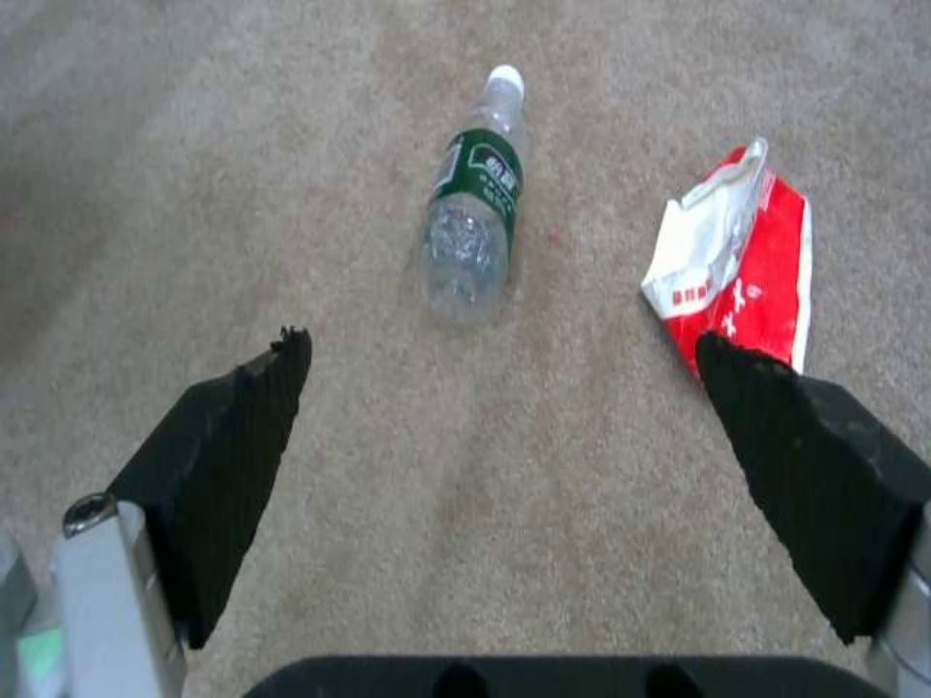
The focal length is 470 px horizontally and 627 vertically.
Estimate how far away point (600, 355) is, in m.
0.306
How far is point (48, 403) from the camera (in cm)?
30.4
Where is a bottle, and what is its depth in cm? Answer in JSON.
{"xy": [475, 214], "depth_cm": 27.4}
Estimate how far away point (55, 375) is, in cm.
31.2
